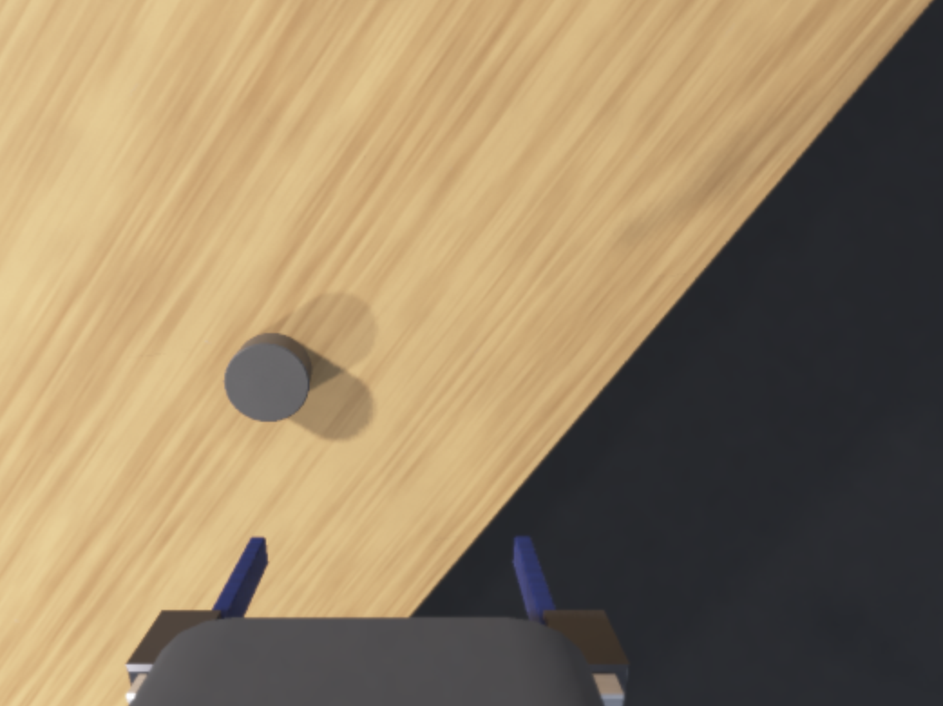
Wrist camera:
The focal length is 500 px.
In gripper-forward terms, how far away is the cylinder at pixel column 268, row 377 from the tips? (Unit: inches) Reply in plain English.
Depth-wise, along the approach, the cylinder at pixel column 268, row 377 lies in front of the fingers by 3in.
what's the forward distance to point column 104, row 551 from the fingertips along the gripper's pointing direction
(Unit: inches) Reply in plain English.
The forward offset of point column 104, row 551 from the gripper's fingertips along the gripper's pointing direction is 4in.
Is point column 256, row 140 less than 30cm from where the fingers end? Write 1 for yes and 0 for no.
1
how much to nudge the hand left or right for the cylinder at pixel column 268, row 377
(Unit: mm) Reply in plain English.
The lateral move that lines the hand up with the cylinder at pixel column 268, row 377 is 61mm to the left.
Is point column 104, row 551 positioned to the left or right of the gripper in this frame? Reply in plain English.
The lateral correction needed for point column 104, row 551 is to the left.
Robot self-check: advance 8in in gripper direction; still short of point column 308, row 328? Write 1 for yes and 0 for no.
0
